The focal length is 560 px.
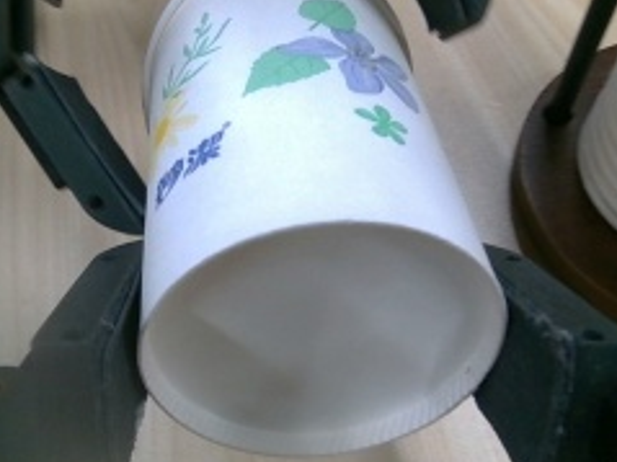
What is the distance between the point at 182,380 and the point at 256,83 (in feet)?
0.14

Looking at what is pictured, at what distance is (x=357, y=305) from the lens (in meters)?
0.07

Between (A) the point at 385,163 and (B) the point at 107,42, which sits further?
(B) the point at 107,42

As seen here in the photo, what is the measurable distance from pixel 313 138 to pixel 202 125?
1.7 cm

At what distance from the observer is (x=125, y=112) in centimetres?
21.4

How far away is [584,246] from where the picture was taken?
0.528 feet

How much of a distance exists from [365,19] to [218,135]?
37 mm

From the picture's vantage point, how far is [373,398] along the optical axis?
79 millimetres

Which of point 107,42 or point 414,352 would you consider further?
point 107,42

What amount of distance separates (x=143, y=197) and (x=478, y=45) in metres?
0.15

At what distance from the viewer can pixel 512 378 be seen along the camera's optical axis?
0.08 meters

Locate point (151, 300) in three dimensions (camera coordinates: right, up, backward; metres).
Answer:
(-0.018, -0.008, -0.063)

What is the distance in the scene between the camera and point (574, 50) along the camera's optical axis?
16.2cm

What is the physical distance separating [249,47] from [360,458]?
0.373 feet

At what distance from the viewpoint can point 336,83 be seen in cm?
7.8

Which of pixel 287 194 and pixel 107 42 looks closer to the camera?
pixel 287 194

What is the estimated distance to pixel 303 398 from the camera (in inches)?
3.04

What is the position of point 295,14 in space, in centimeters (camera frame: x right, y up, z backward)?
(-0.2, 3.4, -8.8)

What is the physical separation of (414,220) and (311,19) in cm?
4.2

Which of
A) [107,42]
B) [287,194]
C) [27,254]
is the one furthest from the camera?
[107,42]

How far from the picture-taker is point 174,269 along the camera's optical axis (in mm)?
62

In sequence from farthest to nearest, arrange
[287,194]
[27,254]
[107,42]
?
[107,42], [27,254], [287,194]

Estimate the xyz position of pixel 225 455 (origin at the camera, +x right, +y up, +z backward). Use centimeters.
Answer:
(-2.3, -6.3, -15.4)
